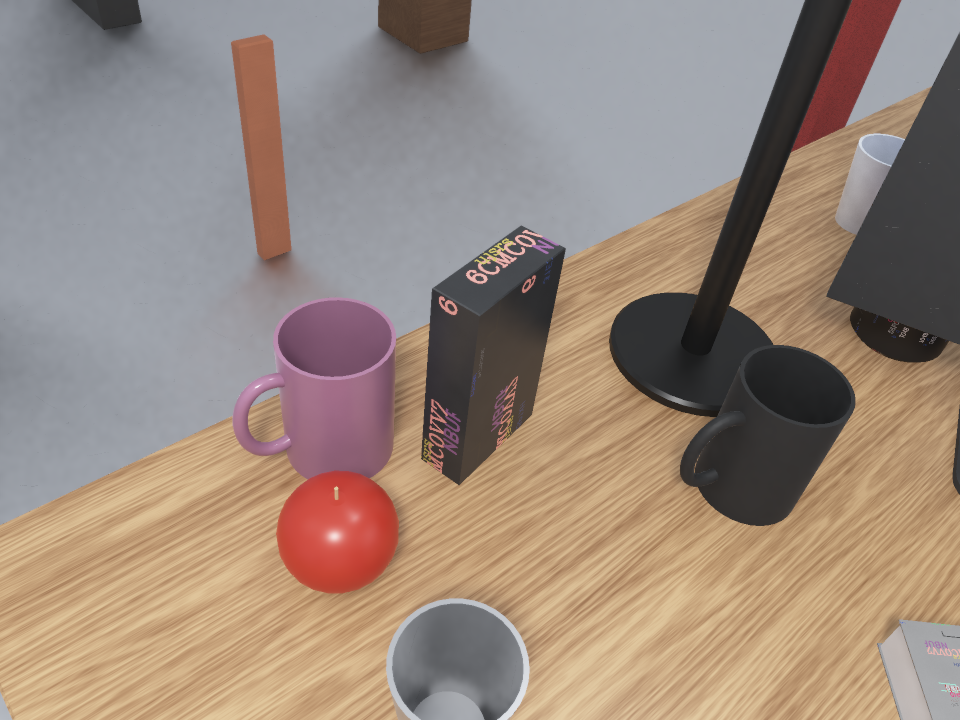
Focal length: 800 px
How far does point (896, 301) sit from the mug seen at (765, 442)?
20 cm

depth from camera for the mug seen at (765, 442)
54 cm

How far is point (764, 551) located from the box seen at (487, 350)?
26 cm

does the box seen at (487, 350) sit further than 90 cm away from the lens
No

What's the distance from my viewpoint to point (463, 318)?
49 cm

